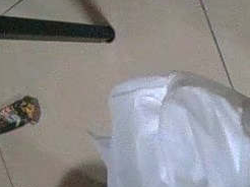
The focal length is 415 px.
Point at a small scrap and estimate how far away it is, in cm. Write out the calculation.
Location: (15, 112)
Opposite edges: (12, 103), (20, 127)
Apparent size = √((20 − 12)² + (127 − 103)²) = 25 px
Real size ≈ 5.1 cm
Depth = focal length × real size / apparent size = 415 × 5.1 / 25 = 84.7 cm
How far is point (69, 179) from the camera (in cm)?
82.1
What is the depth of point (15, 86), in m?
0.85
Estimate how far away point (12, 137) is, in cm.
88.3
